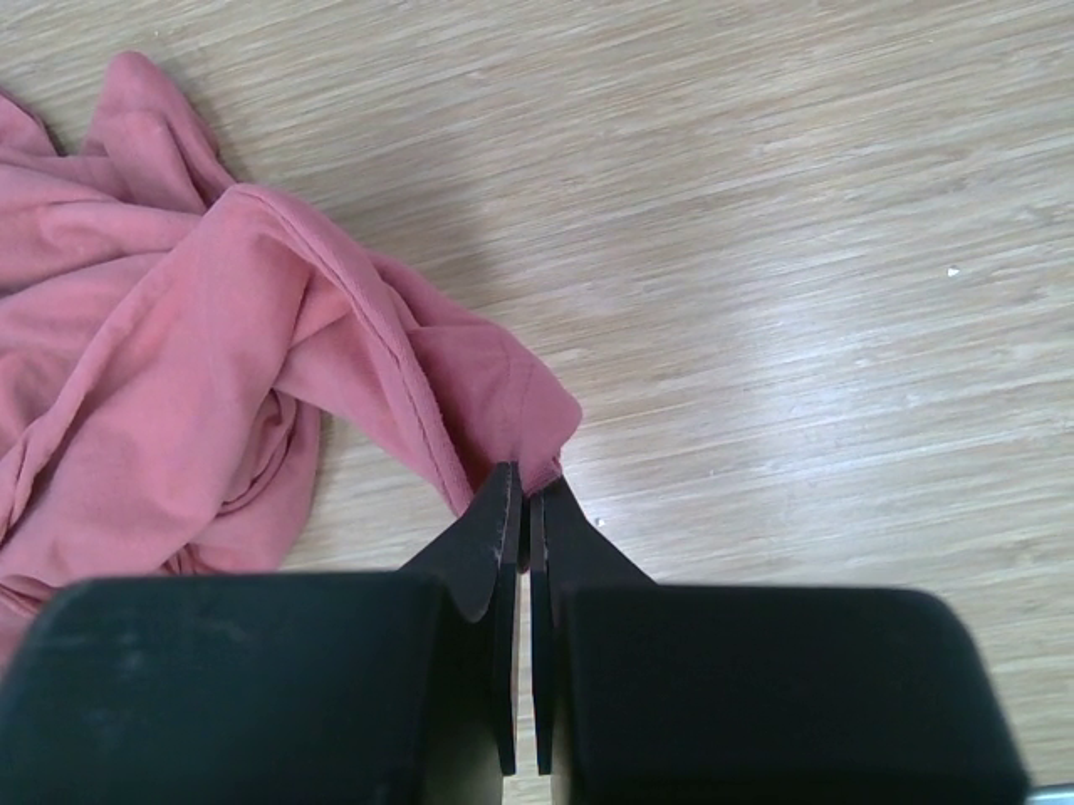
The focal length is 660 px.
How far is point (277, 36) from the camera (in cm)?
29.6
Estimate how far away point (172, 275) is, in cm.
24.8
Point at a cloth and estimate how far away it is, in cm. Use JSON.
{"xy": [188, 311], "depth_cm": 25.1}
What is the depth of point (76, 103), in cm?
31.2
